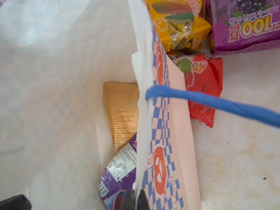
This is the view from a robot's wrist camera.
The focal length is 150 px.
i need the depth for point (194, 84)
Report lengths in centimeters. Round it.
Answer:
Approximately 31 cm.
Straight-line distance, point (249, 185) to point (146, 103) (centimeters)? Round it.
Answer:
Approximately 32 cm.
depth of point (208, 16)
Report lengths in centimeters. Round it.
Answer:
Point (208, 16) sits about 32 cm away.
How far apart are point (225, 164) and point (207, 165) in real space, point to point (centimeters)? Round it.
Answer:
They're about 3 cm apart.
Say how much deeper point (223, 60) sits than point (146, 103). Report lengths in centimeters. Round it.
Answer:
Looks like 26 cm.
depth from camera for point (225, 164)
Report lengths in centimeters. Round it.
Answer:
Somewhere near 31 cm.
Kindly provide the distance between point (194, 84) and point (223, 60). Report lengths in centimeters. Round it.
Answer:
Looks like 10 cm.
